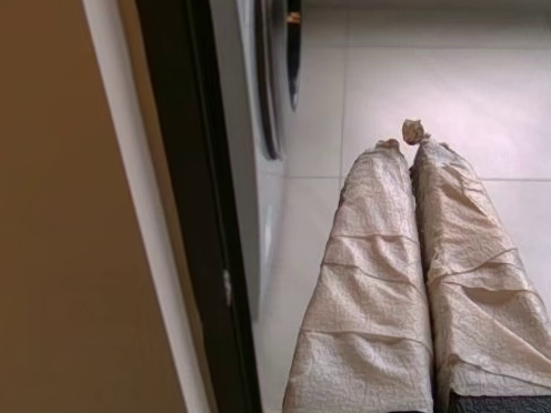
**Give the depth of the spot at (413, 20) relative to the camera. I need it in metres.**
1.97 metres.

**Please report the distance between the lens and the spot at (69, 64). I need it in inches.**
18 inches.

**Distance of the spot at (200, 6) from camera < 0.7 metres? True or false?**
True.

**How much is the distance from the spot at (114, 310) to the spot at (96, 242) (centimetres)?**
7 centimetres.

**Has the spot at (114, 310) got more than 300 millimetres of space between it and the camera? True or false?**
True.

